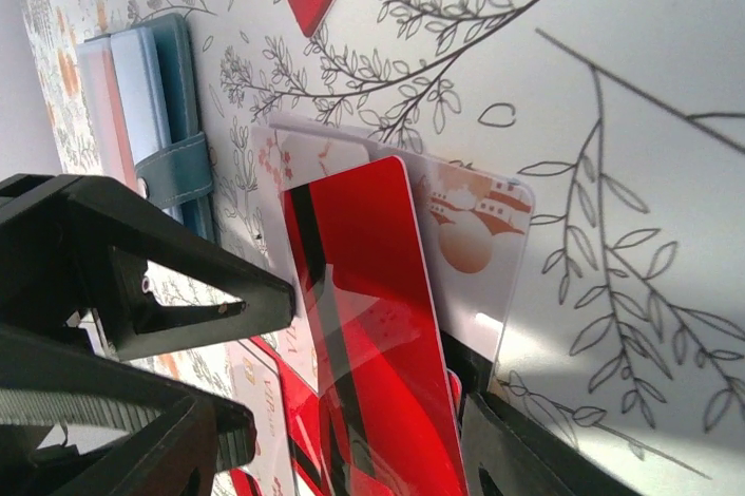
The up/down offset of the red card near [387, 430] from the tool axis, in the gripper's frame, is 2.1 centimetres down.
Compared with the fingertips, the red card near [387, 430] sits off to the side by 1.1 centimetres right.
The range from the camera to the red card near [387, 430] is 12.0 centimetres.
